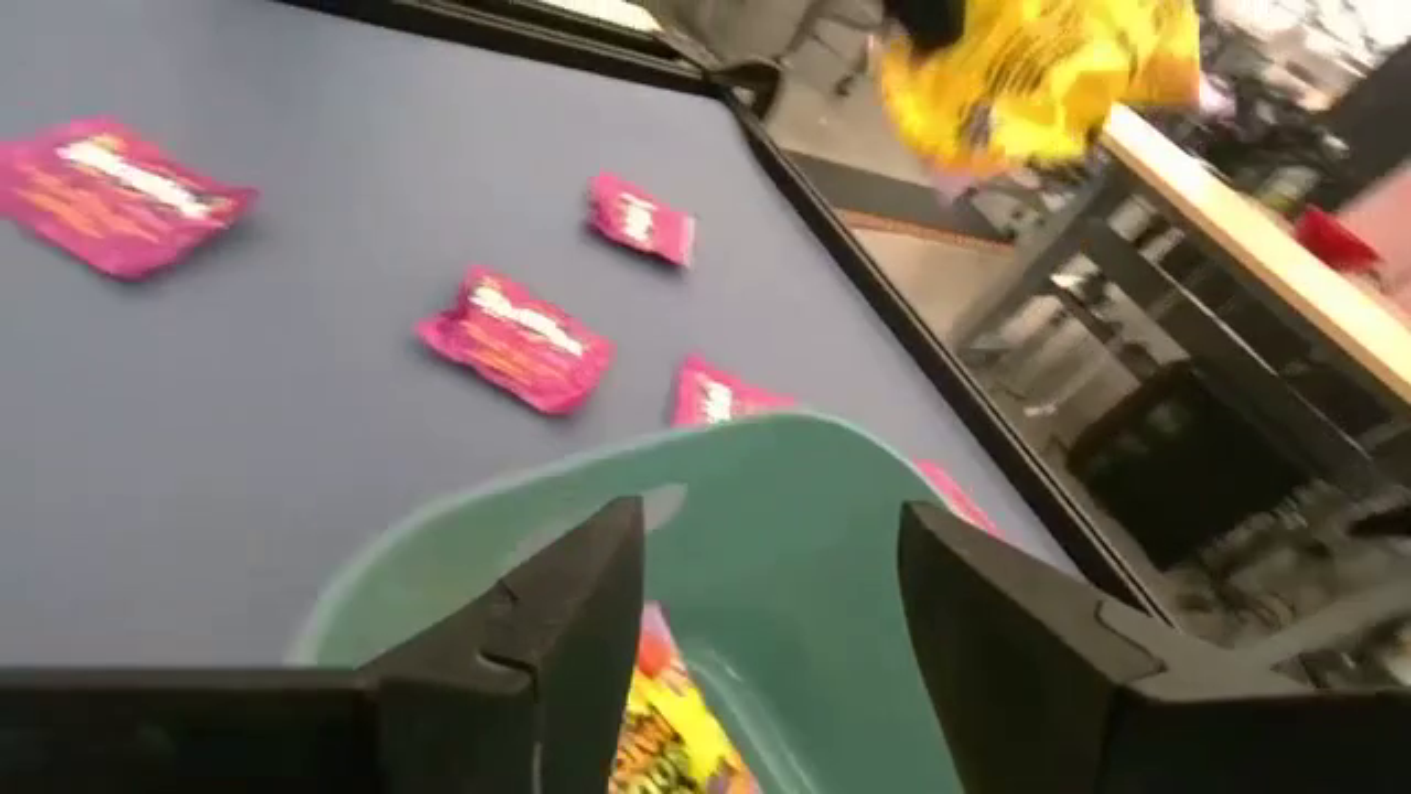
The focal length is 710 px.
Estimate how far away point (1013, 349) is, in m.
2.723
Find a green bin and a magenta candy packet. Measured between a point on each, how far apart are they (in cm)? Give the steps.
Green bin: pixel (777, 488), depth ≈ 23.1 cm
Magenta candy packet: pixel (649, 228), depth ≈ 47.0 cm
Difference across the image ≈ 15.5 cm
Depth difference = 47.0 − 23.1 = 23.9 cm
Distance = √(difference across the image² + depth difference²) = √(15.5² + 23.9²) = 28.5 cm
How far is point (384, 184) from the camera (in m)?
0.385
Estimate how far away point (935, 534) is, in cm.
9.1
